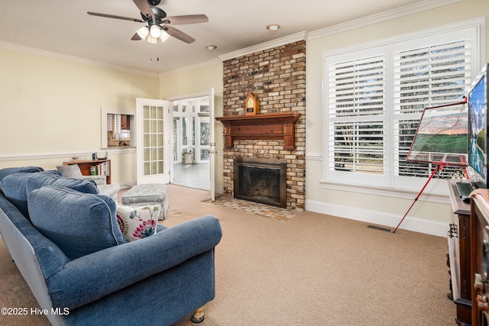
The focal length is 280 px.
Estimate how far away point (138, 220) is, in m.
1.65
